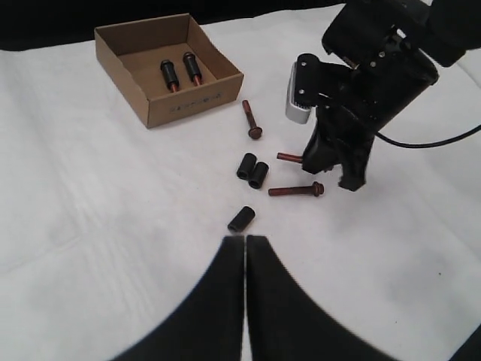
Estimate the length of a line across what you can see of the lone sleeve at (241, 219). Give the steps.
Real span ≈ 3.7 cm
Opposite edges: (232, 231), (252, 208)
Apparent span = √((252 − 232)² + (231 − 208)²) = 30 px
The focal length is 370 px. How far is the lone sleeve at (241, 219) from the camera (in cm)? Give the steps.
Distance = focal length × real span ÷ apparent span = 370 × 3.7 ÷ 30 = 45.6 cm
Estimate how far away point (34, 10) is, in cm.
54.4
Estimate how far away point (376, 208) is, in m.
0.515
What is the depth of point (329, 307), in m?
0.412
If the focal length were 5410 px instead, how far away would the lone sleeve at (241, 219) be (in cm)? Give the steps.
Distance = focal length × real span ÷ apparent span = 5410 × 3.7 ÷ 30 = 667.2 cm
